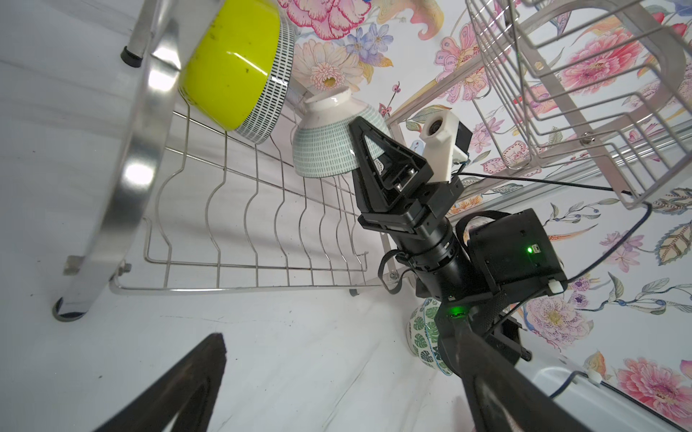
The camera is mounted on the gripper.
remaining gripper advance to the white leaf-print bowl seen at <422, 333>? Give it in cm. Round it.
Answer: 22 cm
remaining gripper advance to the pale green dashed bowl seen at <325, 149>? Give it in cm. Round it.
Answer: 17 cm
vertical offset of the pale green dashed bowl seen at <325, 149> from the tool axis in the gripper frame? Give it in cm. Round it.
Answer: 3 cm up
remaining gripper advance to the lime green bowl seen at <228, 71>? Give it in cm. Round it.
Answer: 15 cm
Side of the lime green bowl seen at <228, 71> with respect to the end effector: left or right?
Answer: Left
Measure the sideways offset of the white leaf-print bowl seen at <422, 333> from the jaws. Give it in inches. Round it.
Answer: 6 in right
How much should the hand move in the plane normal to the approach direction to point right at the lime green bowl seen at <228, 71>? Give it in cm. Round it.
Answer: 8 cm left, 9 cm up
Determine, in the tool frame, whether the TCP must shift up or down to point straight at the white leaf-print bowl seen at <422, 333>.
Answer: Down
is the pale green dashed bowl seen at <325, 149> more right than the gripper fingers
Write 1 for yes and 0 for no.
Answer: 0
